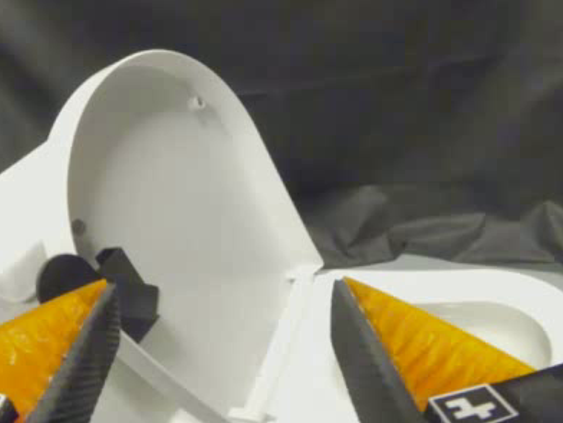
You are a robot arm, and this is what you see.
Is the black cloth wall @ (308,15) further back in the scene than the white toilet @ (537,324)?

yes

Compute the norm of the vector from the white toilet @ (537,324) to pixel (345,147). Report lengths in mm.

~744 mm

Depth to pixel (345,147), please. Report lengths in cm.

~114.9 cm

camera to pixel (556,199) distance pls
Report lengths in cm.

~110.5 cm

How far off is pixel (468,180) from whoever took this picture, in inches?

~46.1 in

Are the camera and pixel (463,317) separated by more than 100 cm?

no

